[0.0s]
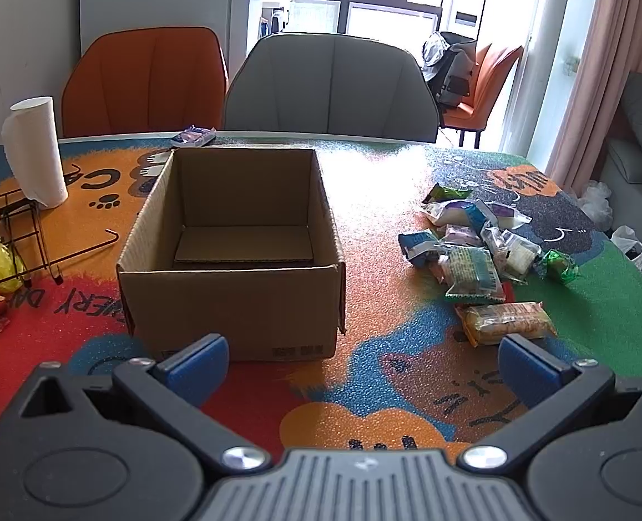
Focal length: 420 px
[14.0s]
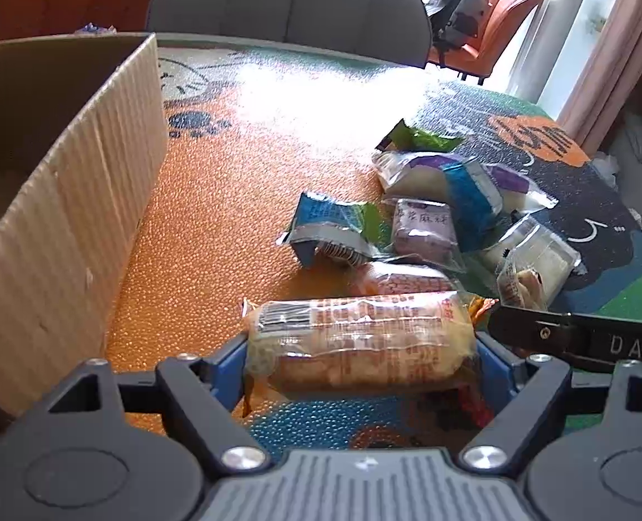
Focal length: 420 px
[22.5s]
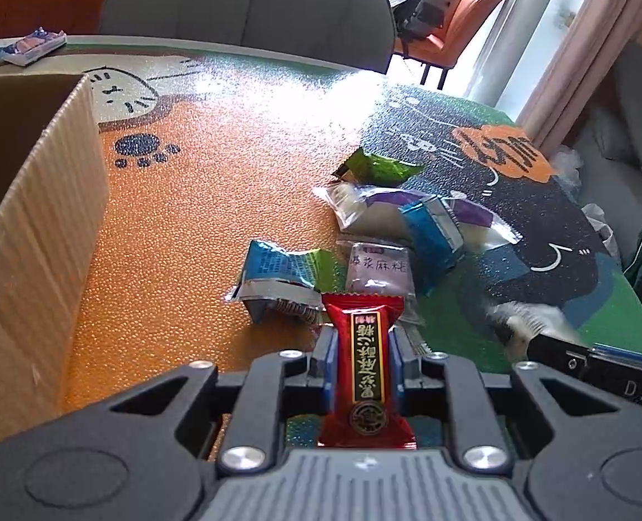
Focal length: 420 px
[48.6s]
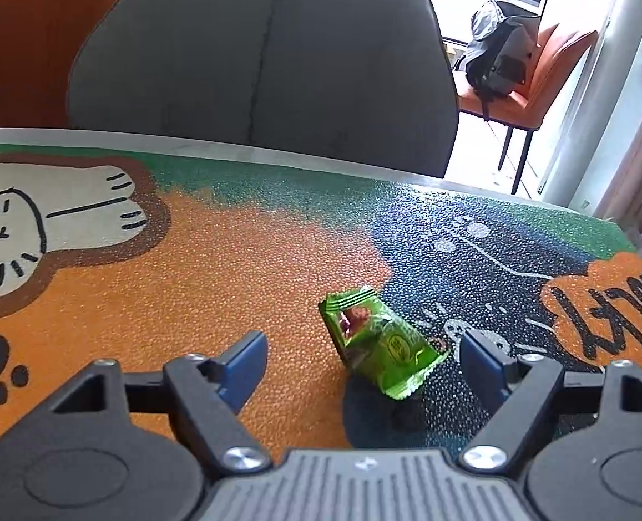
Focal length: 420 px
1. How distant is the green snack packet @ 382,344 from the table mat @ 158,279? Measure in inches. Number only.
5.4
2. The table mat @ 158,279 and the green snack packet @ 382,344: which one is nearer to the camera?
green snack packet
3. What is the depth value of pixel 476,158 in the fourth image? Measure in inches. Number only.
77.4
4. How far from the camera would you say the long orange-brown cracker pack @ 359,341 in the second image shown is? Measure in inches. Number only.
4.9
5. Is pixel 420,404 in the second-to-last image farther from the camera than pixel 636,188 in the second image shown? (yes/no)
No.
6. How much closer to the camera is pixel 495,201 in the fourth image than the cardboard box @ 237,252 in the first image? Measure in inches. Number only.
4.1
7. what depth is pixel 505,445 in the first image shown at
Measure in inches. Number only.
2.4
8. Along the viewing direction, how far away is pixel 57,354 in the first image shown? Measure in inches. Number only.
11.9
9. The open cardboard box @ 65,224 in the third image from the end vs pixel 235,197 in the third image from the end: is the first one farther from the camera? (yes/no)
No.
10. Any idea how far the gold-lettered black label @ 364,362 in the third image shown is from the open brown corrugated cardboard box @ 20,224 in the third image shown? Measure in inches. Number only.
4.8
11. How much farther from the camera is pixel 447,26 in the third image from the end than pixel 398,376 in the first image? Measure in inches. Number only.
49.6
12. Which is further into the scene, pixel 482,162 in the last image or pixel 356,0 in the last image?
pixel 482,162 in the last image
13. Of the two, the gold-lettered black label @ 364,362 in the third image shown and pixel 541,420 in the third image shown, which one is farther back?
gold-lettered black label @ 364,362 in the third image shown
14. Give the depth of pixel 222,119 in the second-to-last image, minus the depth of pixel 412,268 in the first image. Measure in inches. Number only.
-3.9
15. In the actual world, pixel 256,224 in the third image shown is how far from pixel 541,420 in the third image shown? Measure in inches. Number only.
8.8
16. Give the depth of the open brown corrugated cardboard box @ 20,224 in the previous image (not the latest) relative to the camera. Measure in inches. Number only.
4.3
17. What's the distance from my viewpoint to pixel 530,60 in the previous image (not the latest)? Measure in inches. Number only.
61.4
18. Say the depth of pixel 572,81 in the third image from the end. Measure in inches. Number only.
59.9
